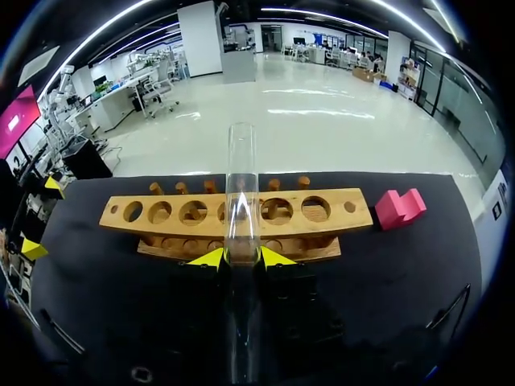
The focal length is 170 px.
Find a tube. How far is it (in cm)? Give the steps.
Pixel: (242, 244)
Edges: (224, 253), (258, 253)
Size in the image = 258 - 224 = 34 px
Real size ~ 2.1 cm
Distance from the camera = focal length * real size / size in the image = 170 * 2.1 / 34 = 10.5 cm
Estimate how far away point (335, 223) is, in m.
0.10
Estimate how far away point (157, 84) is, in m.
2.22
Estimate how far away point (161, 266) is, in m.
0.17
